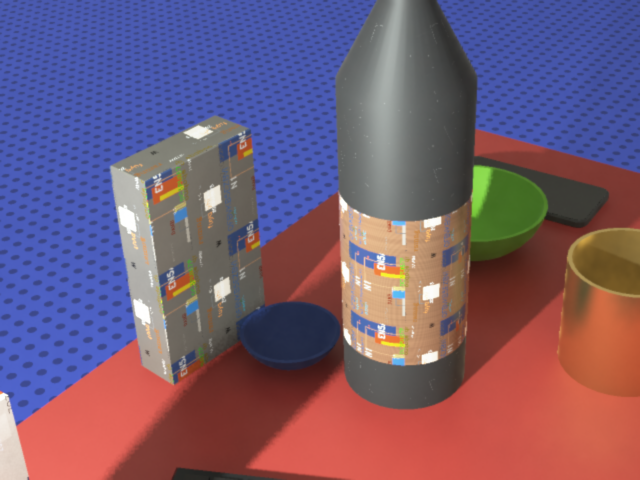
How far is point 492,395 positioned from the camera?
0.759m

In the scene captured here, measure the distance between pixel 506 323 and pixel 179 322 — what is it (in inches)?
10.01

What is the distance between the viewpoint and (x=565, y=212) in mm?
948

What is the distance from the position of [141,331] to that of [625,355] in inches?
13.50

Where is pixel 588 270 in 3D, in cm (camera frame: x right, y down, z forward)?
(19.9, 2.3, 79.0)

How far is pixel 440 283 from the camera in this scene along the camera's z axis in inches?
27.46

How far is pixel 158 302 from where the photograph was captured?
0.743 meters

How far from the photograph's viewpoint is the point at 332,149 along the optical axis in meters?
2.930

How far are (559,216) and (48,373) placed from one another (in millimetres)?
1461

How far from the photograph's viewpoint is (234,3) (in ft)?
12.898

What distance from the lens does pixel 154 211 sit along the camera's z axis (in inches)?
27.72

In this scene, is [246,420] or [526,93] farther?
[526,93]

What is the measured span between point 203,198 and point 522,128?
2.366 metres

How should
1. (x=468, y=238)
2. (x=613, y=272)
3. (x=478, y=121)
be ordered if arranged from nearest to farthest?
(x=468, y=238), (x=613, y=272), (x=478, y=121)

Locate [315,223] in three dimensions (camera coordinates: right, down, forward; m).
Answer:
(-0.004, -0.015, 0.964)

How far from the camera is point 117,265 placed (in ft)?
8.143

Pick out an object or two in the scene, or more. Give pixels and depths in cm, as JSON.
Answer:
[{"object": "box", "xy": [190, 244], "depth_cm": 74.2}]

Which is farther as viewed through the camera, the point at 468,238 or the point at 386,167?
the point at 468,238
